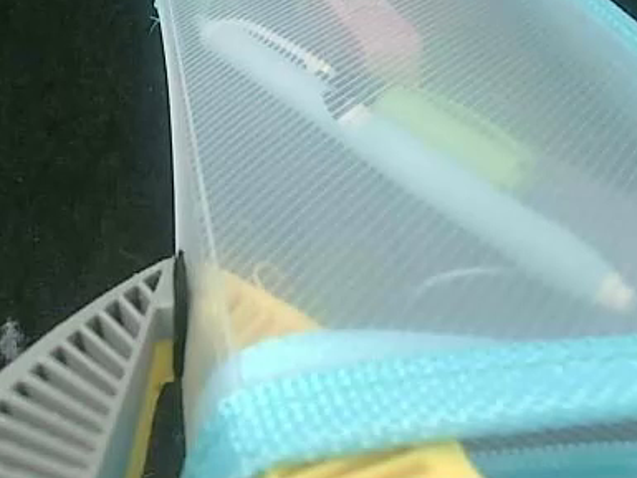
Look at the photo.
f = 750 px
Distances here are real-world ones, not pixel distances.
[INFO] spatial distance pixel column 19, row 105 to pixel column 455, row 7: 153 mm
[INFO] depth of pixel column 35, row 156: 248 mm
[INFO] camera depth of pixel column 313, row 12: 246 mm
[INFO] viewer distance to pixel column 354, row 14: 247 mm
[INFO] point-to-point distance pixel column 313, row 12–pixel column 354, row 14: 14 mm
